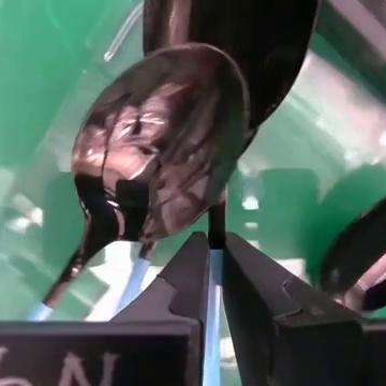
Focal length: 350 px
For the fingertips to be even with the dark bowl near (249,44), the arm must advance 11 mm.
To aim the arm at the dark bowl near (249,44), jog it 7 mm to the right and 60 mm up.
